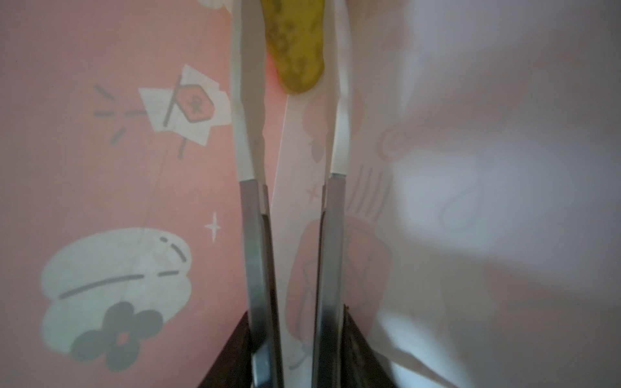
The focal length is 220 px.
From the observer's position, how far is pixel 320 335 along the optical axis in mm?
80

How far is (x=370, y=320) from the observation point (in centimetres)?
10.6

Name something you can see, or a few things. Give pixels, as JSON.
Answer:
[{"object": "yellow pastry", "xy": [295, 67]}]

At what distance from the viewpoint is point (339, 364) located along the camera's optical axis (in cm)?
8.0

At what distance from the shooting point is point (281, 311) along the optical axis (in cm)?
18.4

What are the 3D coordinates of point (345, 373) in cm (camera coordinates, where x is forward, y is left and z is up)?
(8.1, -1.8, -6.2)

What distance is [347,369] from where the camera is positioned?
7.7 cm

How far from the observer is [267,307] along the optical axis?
0.08 m

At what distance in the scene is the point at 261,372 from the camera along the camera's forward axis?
0.06m

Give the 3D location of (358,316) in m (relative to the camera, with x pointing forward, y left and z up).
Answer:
(0.108, -0.031, -0.057)

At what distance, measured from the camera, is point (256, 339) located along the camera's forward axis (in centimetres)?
7.8
